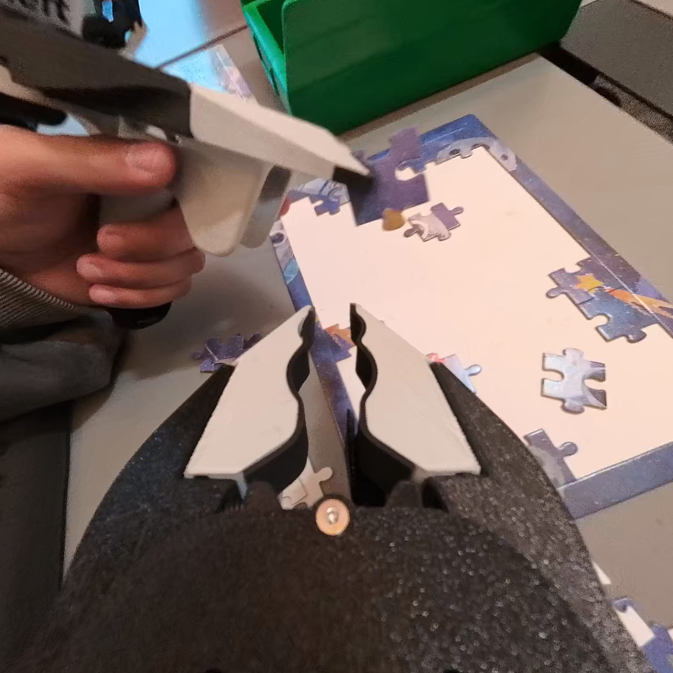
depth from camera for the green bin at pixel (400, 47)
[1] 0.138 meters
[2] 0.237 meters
2
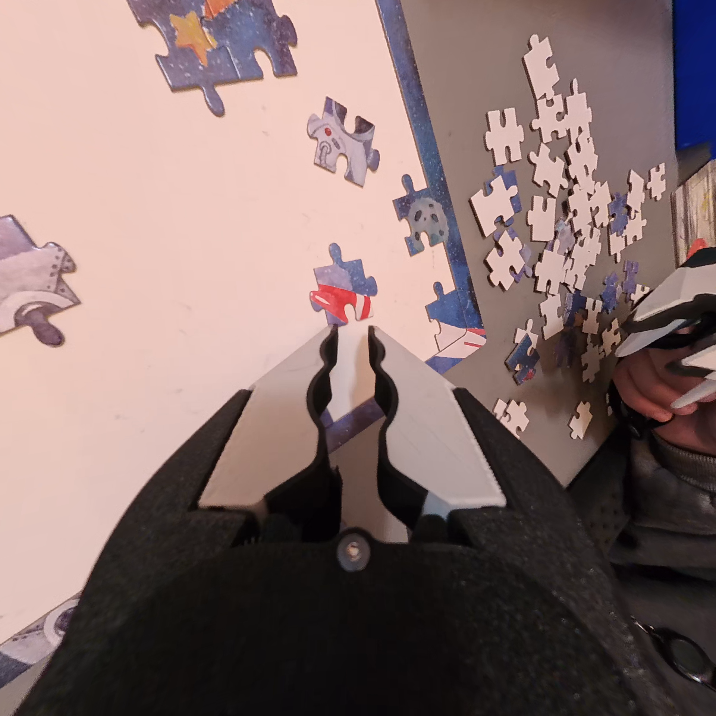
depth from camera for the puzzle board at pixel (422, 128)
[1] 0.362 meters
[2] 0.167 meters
2
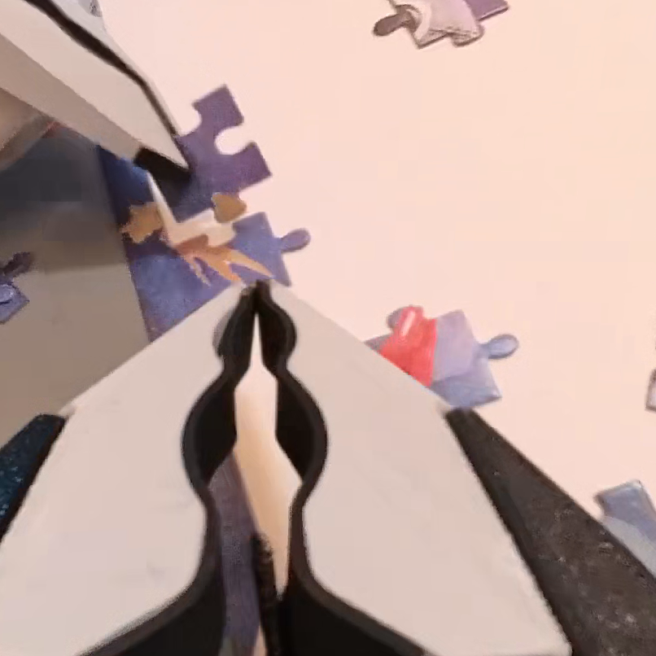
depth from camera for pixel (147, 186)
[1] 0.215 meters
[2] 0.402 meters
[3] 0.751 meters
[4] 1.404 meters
1
